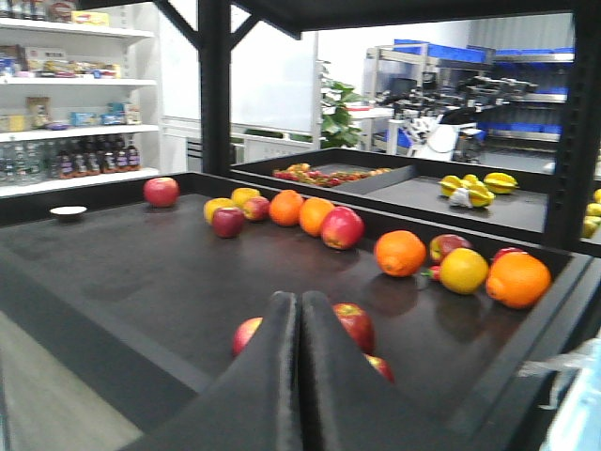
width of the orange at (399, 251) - 0.10 metres
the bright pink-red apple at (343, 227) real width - 0.09 metres
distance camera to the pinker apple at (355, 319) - 0.59 metres
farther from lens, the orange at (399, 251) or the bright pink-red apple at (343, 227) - the bright pink-red apple
